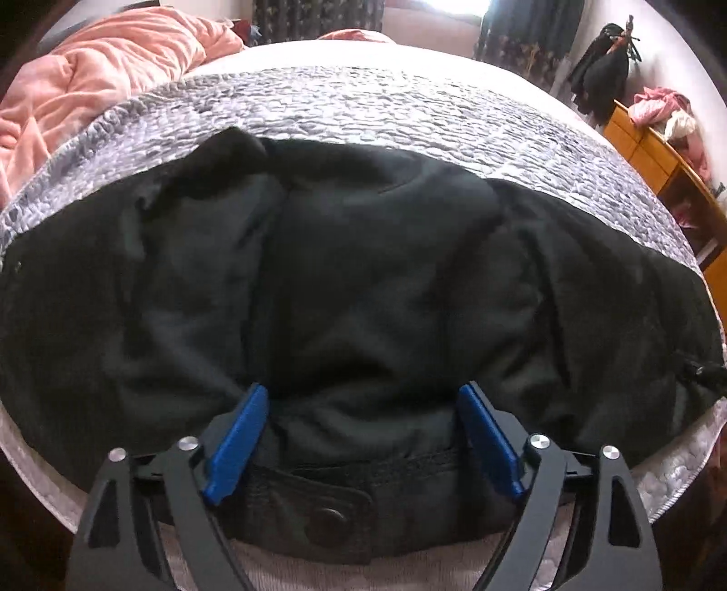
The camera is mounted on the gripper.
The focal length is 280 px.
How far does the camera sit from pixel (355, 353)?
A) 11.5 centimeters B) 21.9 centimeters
A
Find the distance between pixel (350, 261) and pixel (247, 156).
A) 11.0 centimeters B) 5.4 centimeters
A
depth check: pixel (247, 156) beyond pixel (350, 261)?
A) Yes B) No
A
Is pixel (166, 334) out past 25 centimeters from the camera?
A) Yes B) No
B
